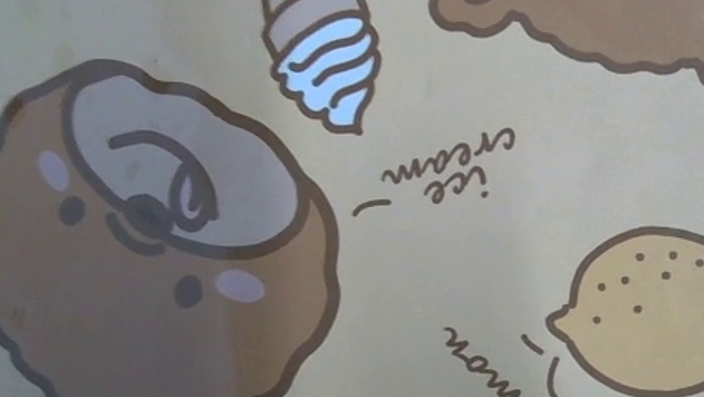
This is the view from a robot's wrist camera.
Input: How far from the point at [336, 298] is the point at [644, 300] in cm?
Output: 5.3 cm
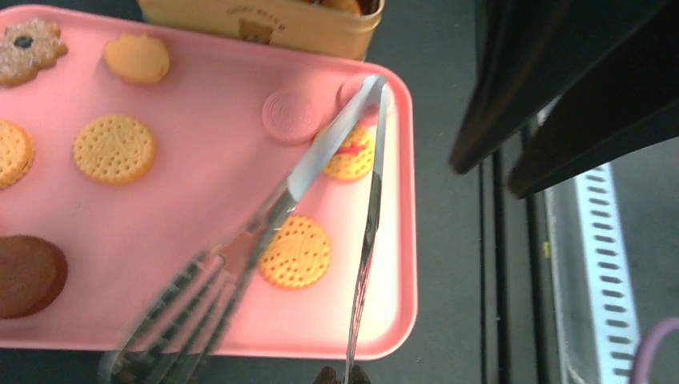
Input: How far from the point at [148, 70] is the point at [123, 32] in cm?
Output: 4.7 cm
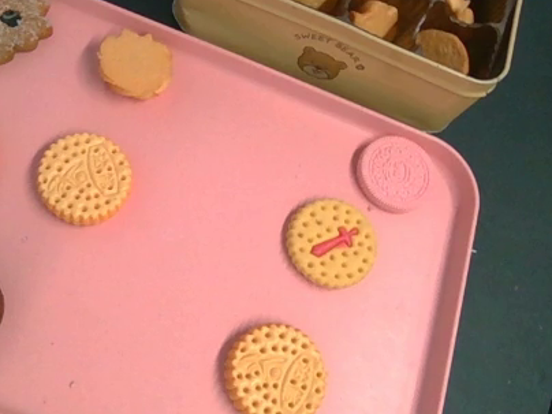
Input: How far from the point at [409, 245] is the point at [212, 283] in cm?
Output: 11.2 cm
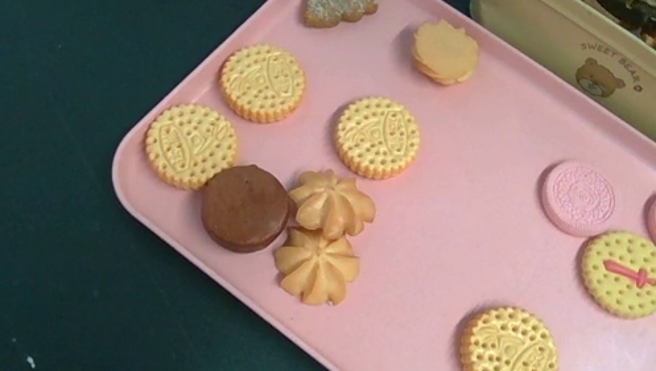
Input: How far from the point at [434, 17] is the point at [560, 280] in cm?
Output: 17.5 cm
